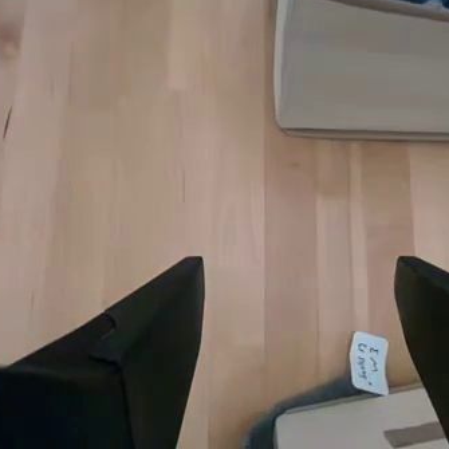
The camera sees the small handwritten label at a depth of 38.5cm.
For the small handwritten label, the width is 3.3cm.
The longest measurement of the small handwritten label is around 4.9cm.
